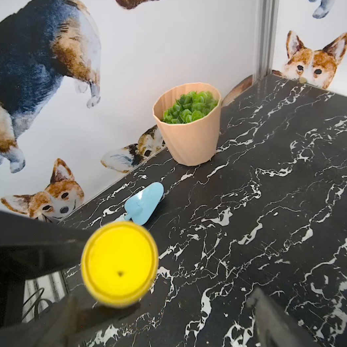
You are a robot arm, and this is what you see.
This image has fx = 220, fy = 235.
### Find the offset of the lid at (120, 264) from the fingertip point, expressed in the gripper frame. No need to be exact. Reply in plain English.
The move that takes the tool tip to the lid at (120, 264), in its own frame, is 2 centimetres to the left, 2 centimetres up and 0 centimetres forward.

### What's the fingertip-to-target distance if the target is the blue trowel at (145, 203)? No need to be exact. Reply in plain English.
Straight-line range from the fingertips to the blue trowel at (145, 203): 35 centimetres.

